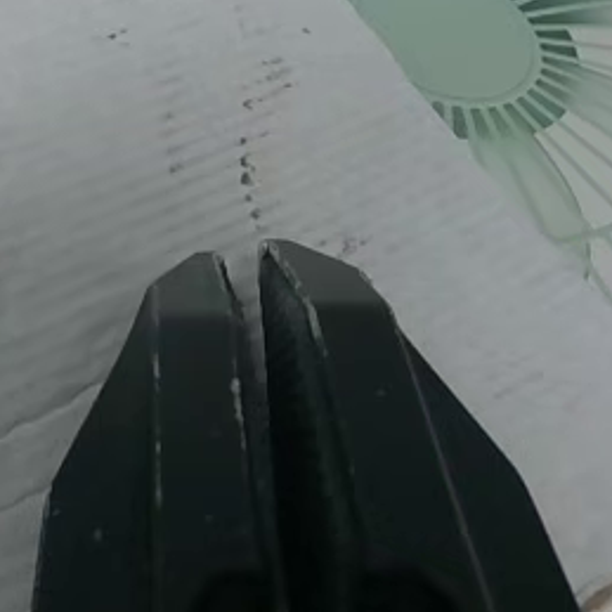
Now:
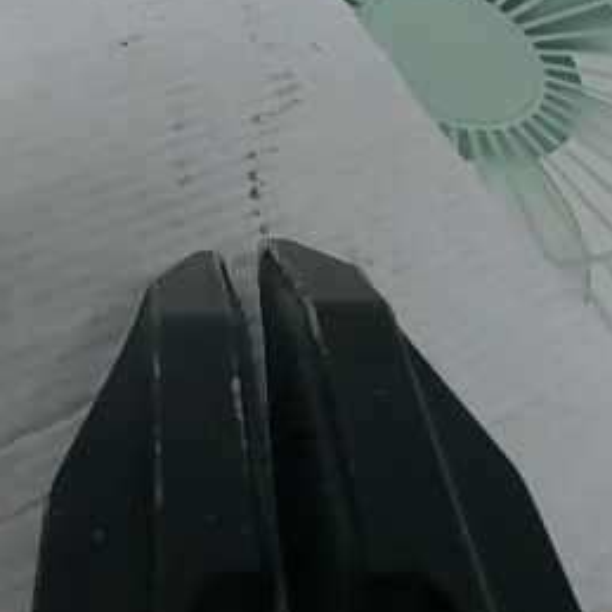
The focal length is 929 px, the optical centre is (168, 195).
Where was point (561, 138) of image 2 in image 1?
[557, 112]
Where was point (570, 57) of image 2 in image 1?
[566, 31]
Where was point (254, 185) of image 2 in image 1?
[245, 171]
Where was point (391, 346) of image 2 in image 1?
on the gripper
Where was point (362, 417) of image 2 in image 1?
on the gripper
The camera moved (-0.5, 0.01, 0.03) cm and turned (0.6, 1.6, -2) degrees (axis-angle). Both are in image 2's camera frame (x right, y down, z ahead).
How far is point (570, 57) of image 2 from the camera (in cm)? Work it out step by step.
Same point in image 1: (566, 31)
Lens distortion: small
Corrected for the turn = (566, 31) rotated by (-0.6, -1.6, 2) degrees = (540, 56)
Shift in x = 540 - 570 = -30 px
Pixels from centre = 540 - 168 = 372 px
Depth = (focal length * move right - pixels from centre * move ahead) / shift = (929 * (-0.5) - 372 * 0.03) / (-30) = (-464.5 - 11.16) / (-30) = -475.66 / (-30) = 15.9 cm
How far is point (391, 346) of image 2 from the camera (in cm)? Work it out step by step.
Same point in image 1: it moves with the camera, so can't triangulate
Depth by eye ≈ 7.6 cm
